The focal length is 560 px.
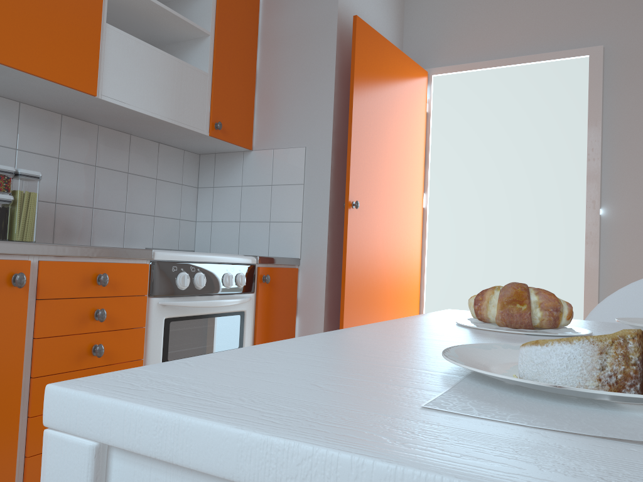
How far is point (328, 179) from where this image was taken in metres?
2.67

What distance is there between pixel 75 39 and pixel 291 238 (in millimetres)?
1290

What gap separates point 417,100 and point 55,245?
7.56 feet

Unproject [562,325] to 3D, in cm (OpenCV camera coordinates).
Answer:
(33, 11, 71)

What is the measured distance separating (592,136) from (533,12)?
31.5 inches

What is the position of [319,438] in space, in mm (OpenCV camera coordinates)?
(6, 86, 234)

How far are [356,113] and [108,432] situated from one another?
97.6 inches

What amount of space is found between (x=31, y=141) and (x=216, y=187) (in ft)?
3.31

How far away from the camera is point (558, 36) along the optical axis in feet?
10.0

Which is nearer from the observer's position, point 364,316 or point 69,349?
point 69,349

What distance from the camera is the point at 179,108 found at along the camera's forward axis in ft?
7.95

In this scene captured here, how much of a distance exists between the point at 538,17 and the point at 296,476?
135 inches

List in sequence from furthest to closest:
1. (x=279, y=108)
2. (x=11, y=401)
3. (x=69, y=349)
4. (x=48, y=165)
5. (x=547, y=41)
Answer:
(x=547, y=41)
(x=279, y=108)
(x=48, y=165)
(x=69, y=349)
(x=11, y=401)

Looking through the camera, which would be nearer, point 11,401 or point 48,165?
point 11,401

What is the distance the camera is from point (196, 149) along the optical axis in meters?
2.92

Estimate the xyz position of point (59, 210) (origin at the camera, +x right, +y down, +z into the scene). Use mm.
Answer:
(-1018, -101, 2308)

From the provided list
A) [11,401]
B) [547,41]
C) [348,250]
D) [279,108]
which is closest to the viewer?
[11,401]

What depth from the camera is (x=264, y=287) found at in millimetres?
2444

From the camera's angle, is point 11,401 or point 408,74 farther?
point 408,74

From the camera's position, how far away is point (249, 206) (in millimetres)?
2878

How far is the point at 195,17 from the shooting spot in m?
2.65

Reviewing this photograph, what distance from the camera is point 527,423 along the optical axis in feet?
0.89

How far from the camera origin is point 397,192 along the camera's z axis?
303cm
